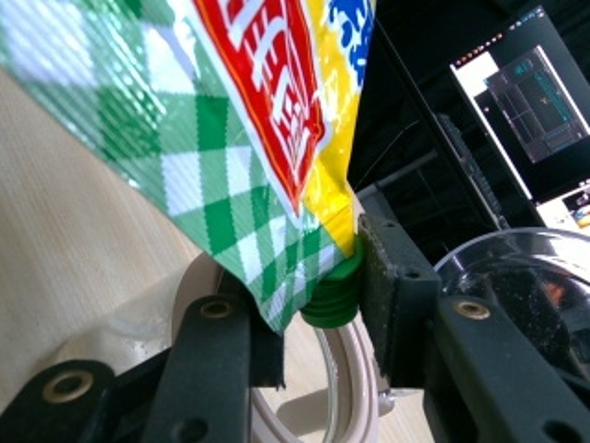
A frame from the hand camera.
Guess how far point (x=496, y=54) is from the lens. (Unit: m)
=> The camera is 1.534 m from point (x=496, y=54).
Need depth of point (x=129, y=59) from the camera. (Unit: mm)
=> Looks like 46 mm.
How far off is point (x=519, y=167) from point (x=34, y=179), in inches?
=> Close to 67.7 in.
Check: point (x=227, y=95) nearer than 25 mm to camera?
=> nope
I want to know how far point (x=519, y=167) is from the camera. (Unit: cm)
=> Maybe 157.0 cm.
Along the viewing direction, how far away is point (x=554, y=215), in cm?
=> Somewhere near 154.0 cm.
